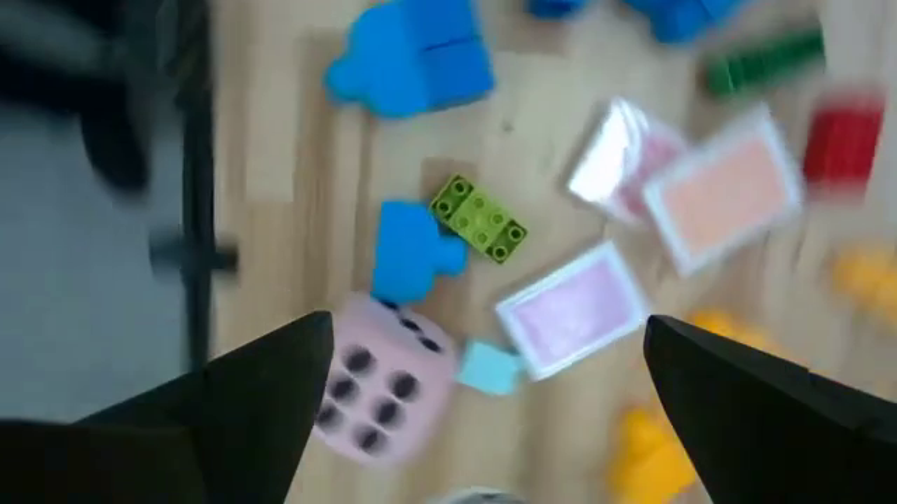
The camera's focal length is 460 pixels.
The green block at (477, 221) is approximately 32 mm in width.
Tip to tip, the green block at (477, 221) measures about 63 mm.
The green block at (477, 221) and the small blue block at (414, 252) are 46 mm apart.
